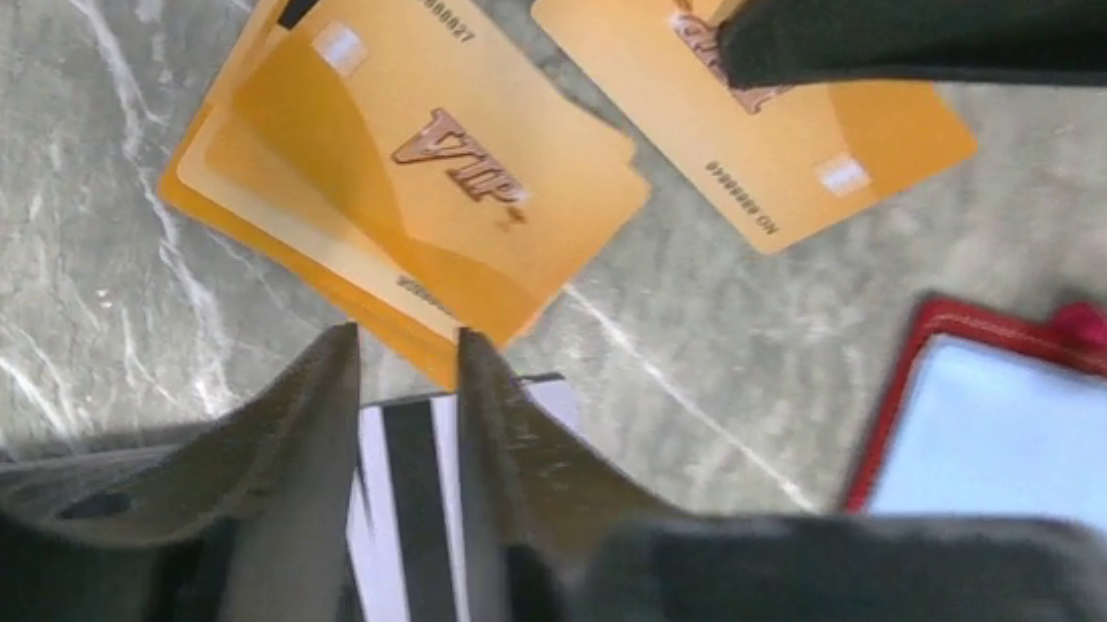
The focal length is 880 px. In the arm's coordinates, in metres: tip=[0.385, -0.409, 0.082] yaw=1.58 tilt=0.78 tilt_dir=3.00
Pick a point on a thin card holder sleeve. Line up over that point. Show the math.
Thin card holder sleeve: at (1041, 421)
Spot straight below the gripper: (381, 292)
Offset right in the picture ≈ 0.182 m
Offset up in the picture ≈ -0.040 m
Picture right, in the arm's axes = (cos(yaw), sin(yaw)) = (cos(1.58), sin(1.58)) = (-0.009, 1.000)
Picture up, in the arm's axes = (-sin(yaw), cos(yaw)) = (-1.000, -0.009)
Move = offset right × picture right + offset up × picture up = 0.182 × (-0.009, 1.000) + (-0.040) × (-1.000, -0.009) = (0.038, 0.182) m
Target = tip + move = (0.385, -0.409) + (0.038, 0.182) = (0.423, -0.227) m
Length of the move = √(0.038² + 0.182²) = 0.186 m
Lined up before moving (within 0.02 m)? 0.186 ≥ 0.02, so no
